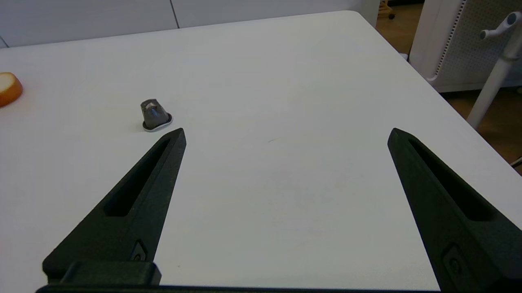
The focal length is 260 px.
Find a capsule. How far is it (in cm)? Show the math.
Position in the image: (154, 115)
Edges: (148, 99), (159, 127)
Apparent size = √((159 − 148)² + (127 − 99)²) = 30 px
Physical size ≈ 3.1 cm
Depth = focal length × physical size / apparent size = 260 × 3.1 / 30 = 26.9 cm
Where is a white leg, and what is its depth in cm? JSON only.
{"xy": [495, 77], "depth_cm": 99.0}
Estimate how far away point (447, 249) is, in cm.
8.1
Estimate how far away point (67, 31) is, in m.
0.589
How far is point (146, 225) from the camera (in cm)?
8.4
